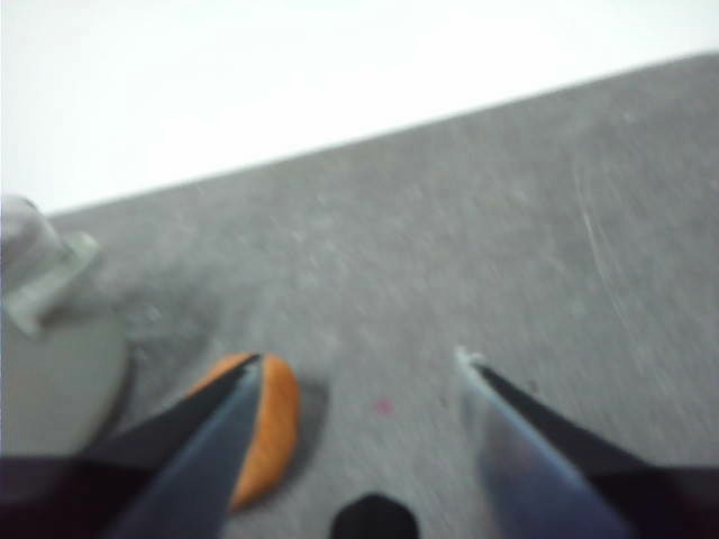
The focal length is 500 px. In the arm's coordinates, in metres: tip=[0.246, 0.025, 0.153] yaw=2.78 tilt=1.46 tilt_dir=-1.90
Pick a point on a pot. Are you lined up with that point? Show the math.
Pot: pixel (49, 348)
Spot straight below the gripper: below the image
Error right in the image ≈ -0.206 m
Error up in the image ≈ 0.137 m
Image right, in the arm's axes = (cos(yaw), sin(yaw)) = (cos(2.78), sin(2.78)) = (-0.935, 0.354)
Image up, in the arm's axes = (-sin(yaw), cos(yaw)) = (-0.354, -0.935)
Move = error right * image right + error up * image up = -0.206 * (-0.935, 0.354) + 0.137 * (-0.354, -0.935) = (0.144, -0.201) m
Goal = tip + move = (0.246, 0.025) + (0.144, -0.201) = (0.390, -0.176) m
Length of the move = sqrt(0.144^2 + (-0.201)^2) = 0.247 m
Lined up (within 0.02 m)? 0.247 >= 0.02, so no
